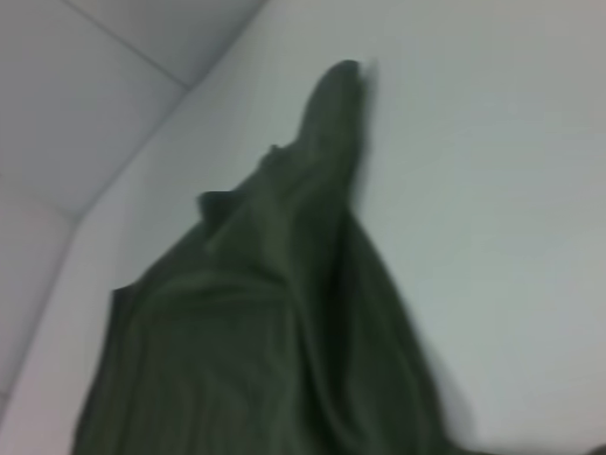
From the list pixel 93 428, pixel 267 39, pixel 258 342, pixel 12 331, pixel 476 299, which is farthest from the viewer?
pixel 12 331

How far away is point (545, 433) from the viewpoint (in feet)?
0.93

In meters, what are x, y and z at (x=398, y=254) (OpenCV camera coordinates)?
(0.059, 0.017, 0.431)

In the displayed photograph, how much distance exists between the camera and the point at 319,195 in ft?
1.70

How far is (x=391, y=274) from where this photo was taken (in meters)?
0.43

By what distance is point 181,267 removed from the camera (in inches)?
29.28

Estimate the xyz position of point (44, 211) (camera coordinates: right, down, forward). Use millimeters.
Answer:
(-497, -30, 1395)

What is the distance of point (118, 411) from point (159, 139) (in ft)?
2.02

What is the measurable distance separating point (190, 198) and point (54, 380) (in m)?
0.32

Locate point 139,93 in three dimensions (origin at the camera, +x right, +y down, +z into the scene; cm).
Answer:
(-27.5, -22.5, 121.4)

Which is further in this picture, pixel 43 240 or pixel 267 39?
pixel 43 240

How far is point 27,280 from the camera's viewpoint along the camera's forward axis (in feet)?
4.26

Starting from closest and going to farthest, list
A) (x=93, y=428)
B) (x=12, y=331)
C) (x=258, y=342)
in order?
(x=258, y=342)
(x=93, y=428)
(x=12, y=331)

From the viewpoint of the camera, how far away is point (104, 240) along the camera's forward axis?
1.14 meters

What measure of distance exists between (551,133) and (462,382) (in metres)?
0.14

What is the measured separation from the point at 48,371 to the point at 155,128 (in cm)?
46.0

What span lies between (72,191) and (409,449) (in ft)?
3.80

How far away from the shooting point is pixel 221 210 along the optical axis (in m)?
0.70

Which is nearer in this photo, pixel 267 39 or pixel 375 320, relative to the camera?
pixel 375 320

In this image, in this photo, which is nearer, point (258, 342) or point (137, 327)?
point (258, 342)

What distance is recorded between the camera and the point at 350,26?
0.72m

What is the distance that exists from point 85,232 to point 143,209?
1.038 feet

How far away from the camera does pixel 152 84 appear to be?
120.1 cm
